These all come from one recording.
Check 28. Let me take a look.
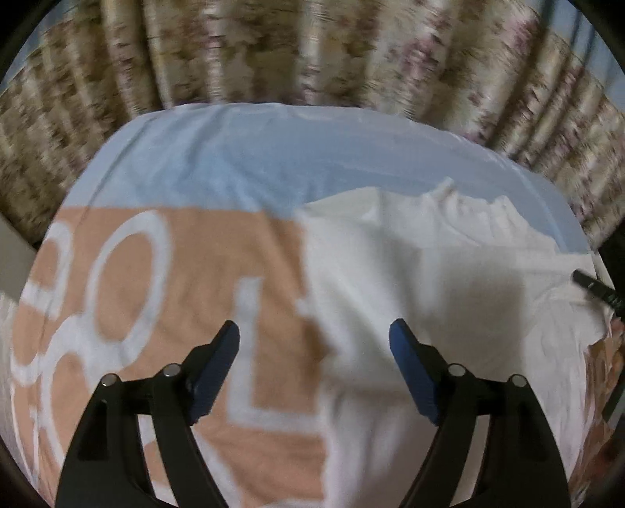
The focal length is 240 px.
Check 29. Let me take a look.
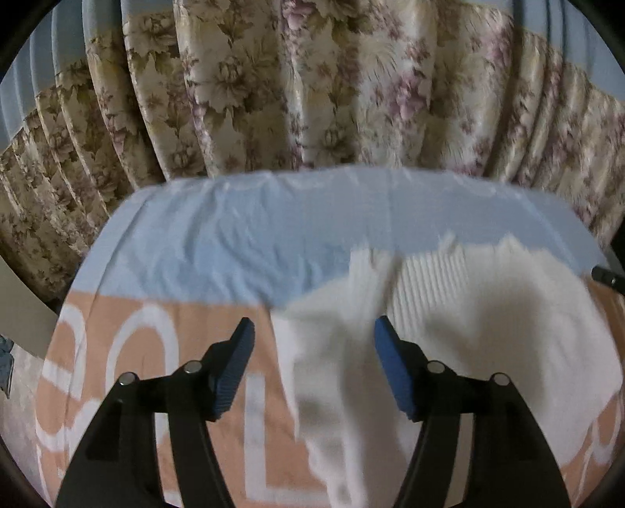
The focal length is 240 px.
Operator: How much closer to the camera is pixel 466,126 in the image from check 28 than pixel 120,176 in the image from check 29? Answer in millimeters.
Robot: 81 mm
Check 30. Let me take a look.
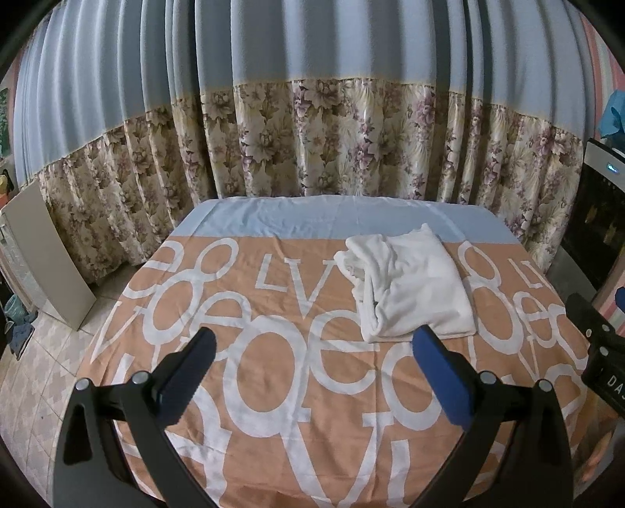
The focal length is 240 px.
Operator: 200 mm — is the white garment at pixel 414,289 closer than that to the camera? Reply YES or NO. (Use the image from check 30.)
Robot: NO
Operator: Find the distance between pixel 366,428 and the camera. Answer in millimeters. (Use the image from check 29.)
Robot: around 131 mm
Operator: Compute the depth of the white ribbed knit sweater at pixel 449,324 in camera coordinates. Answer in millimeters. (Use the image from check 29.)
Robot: around 187 mm
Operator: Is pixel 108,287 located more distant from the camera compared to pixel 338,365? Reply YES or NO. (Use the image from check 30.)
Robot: YES
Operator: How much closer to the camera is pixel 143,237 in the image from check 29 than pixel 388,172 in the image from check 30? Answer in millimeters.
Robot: 619 mm
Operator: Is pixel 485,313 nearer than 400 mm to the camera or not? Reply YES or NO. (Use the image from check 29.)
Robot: YES
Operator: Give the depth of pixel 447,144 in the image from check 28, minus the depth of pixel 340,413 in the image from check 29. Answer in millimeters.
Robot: 181 mm
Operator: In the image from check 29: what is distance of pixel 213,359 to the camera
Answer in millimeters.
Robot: around 78 mm
